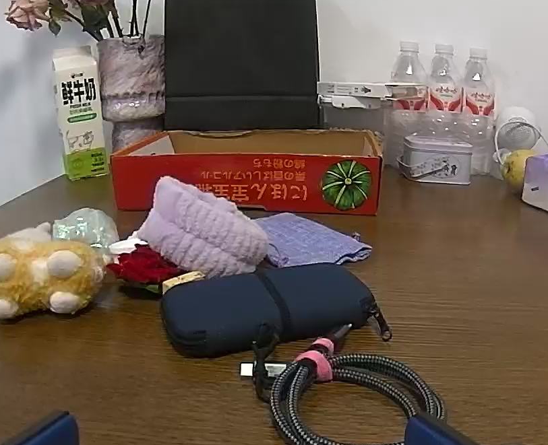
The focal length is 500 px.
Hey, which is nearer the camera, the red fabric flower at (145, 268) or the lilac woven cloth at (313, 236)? That would be the red fabric flower.
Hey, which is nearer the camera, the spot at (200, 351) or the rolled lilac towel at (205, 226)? That would be the spot at (200, 351).
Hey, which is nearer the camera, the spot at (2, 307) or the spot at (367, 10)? That would be the spot at (2, 307).
